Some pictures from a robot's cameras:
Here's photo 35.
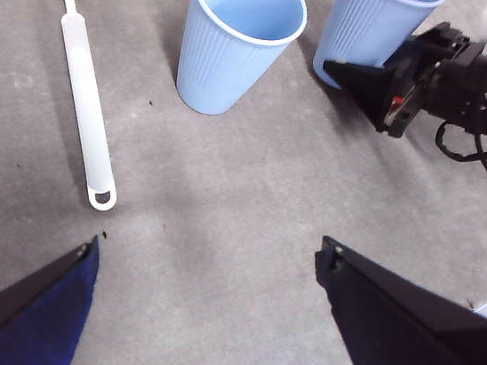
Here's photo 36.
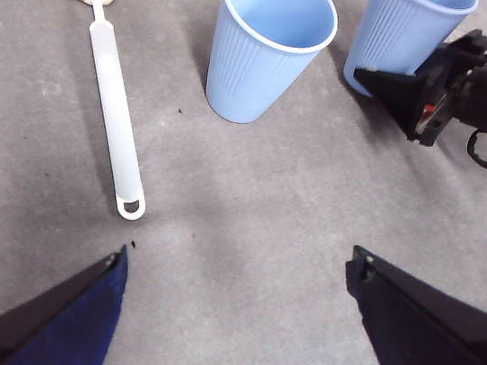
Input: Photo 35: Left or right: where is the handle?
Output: left
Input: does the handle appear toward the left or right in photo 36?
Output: left
